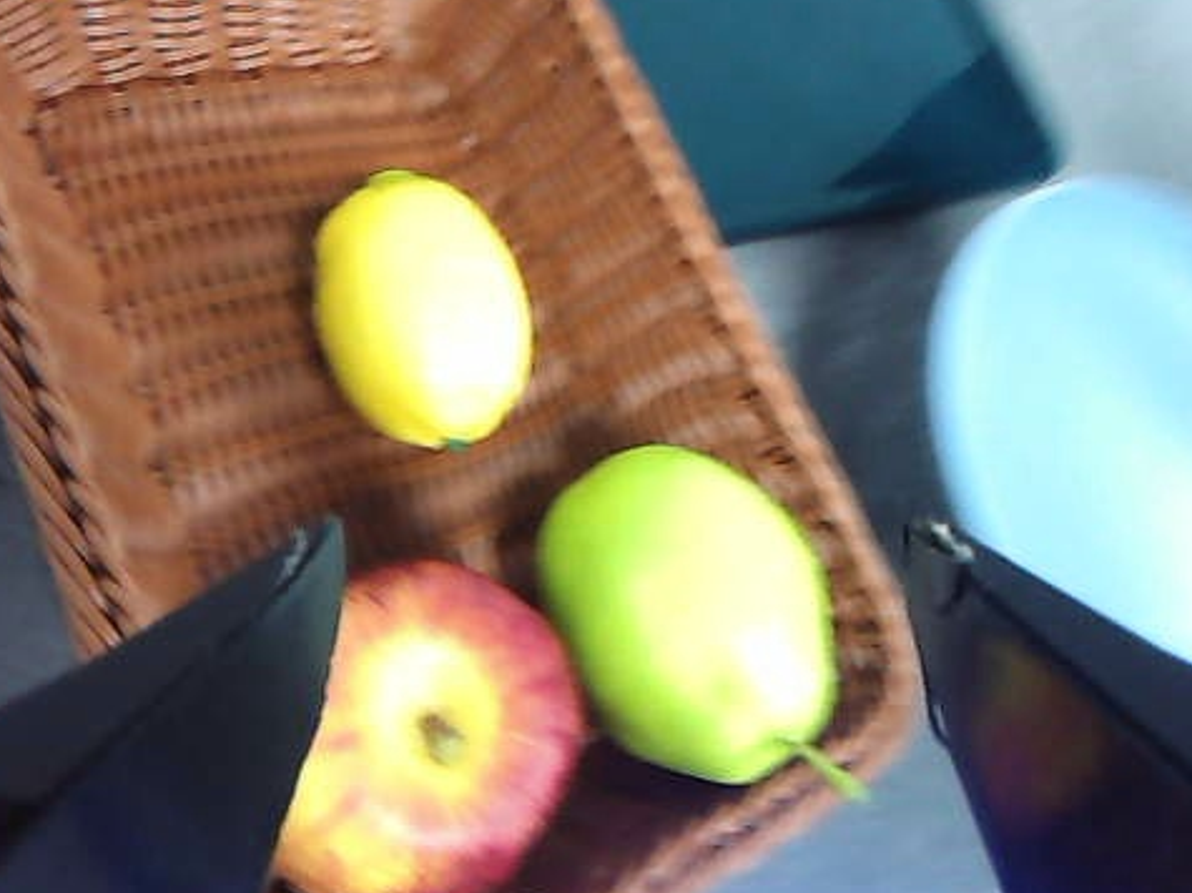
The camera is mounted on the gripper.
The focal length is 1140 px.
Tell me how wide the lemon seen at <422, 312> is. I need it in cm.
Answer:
I'd put it at 5.8 cm.
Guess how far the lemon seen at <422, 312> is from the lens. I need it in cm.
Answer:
I'd estimate 29.3 cm.
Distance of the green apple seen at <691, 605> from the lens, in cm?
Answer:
Maybe 27.3 cm.
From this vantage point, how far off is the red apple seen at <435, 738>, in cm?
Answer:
The camera is 24.1 cm from the red apple seen at <435, 738>.
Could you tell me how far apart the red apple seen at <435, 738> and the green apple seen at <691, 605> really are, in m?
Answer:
Straight line: 0.067 m.
